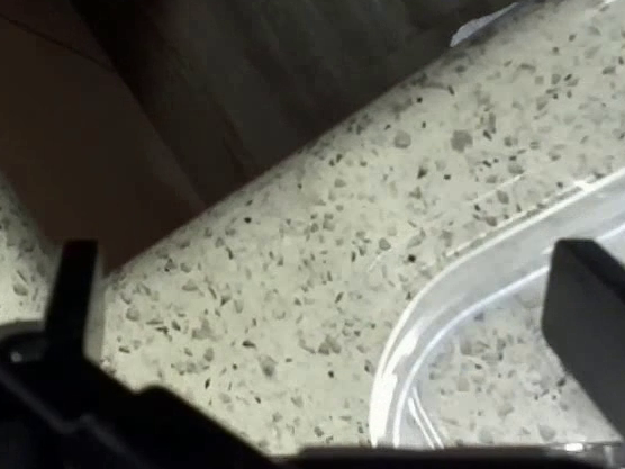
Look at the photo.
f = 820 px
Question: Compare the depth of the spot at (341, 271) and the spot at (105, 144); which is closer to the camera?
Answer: The spot at (341, 271).

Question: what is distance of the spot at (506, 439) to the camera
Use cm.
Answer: 25.4 cm.

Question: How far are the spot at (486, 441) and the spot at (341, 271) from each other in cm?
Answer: 6.4 cm.

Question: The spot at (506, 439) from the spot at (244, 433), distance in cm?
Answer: 7.5 cm.

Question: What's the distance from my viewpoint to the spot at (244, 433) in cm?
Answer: 25.0 cm.

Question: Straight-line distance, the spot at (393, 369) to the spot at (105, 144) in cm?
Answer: 40.3 cm.

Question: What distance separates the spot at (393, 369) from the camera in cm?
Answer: 24.5 cm.

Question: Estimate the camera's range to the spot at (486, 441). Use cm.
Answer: 25.4 cm.

